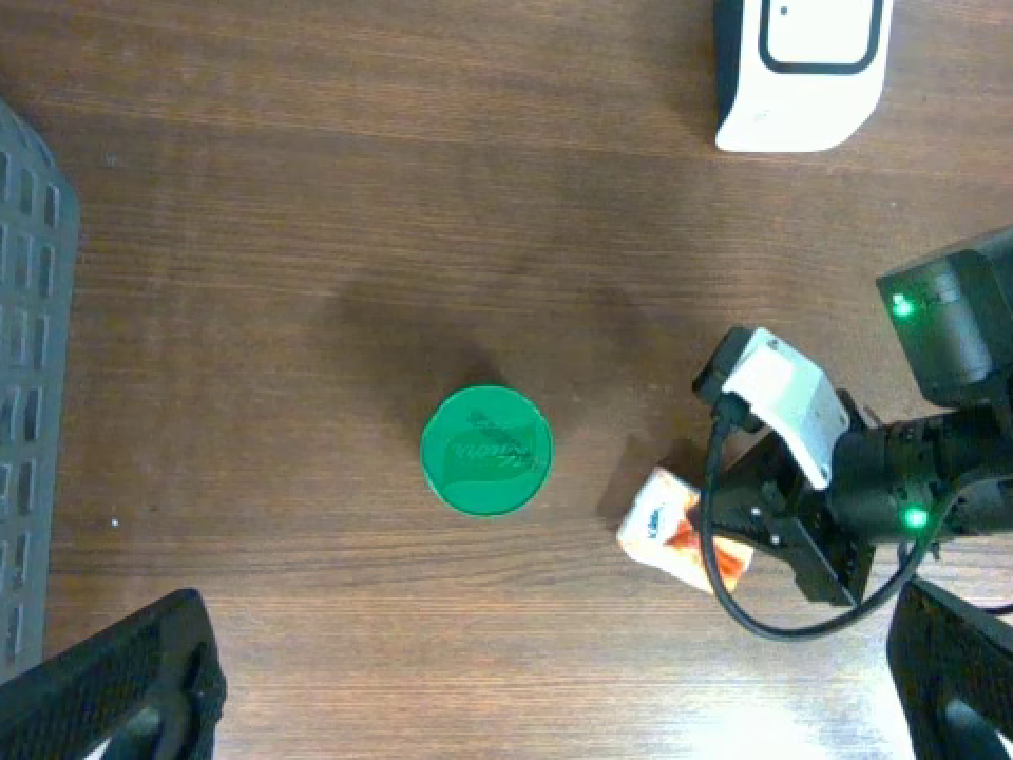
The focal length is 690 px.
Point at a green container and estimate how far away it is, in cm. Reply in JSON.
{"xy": [486, 450], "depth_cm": 34.0}
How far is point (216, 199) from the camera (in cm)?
40.5
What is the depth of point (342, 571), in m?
0.408
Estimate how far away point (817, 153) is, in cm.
46.2
